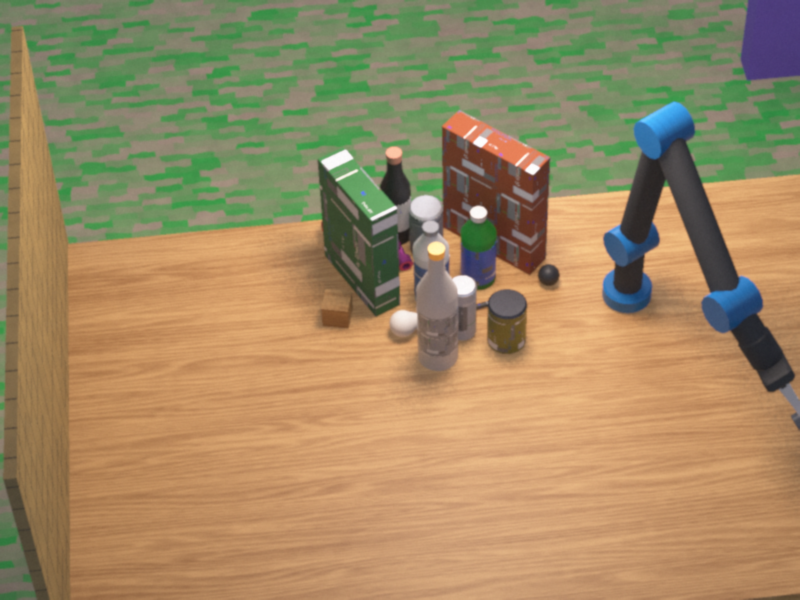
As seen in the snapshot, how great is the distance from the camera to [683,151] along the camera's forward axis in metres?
3.665

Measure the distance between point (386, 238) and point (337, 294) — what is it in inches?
7.21

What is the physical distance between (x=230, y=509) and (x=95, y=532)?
24.1cm

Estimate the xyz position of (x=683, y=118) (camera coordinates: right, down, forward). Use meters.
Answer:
(0.488, -0.313, 3.667)

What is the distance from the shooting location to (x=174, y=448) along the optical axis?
388.4 centimetres

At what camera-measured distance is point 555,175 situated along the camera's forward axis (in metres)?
5.597

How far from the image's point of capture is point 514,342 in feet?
13.064

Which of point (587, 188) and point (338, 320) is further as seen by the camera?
point (587, 188)

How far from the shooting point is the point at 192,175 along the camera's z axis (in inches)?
221.63

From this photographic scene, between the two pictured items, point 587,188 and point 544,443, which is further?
point 587,188

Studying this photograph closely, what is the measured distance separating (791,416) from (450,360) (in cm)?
64.3

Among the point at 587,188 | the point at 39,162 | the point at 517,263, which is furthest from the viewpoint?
the point at 587,188

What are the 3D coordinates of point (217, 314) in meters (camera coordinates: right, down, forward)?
(-0.351, 0.028, 4.091)

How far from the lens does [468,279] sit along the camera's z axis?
3956 millimetres

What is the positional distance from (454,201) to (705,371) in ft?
1.939

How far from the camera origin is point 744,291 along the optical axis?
3.649 m

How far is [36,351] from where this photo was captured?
353.8 cm

